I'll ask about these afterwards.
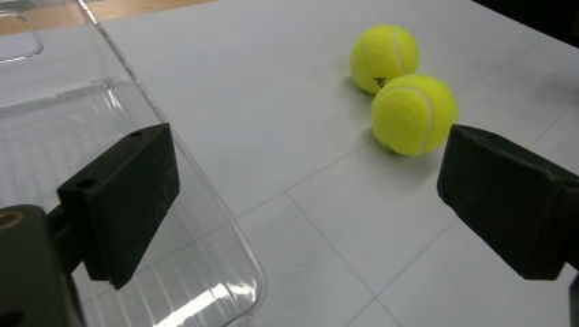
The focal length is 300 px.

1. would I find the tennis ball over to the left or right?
right
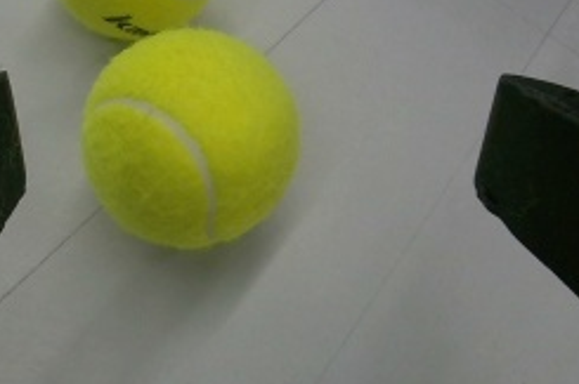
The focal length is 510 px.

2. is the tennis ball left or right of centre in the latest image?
left
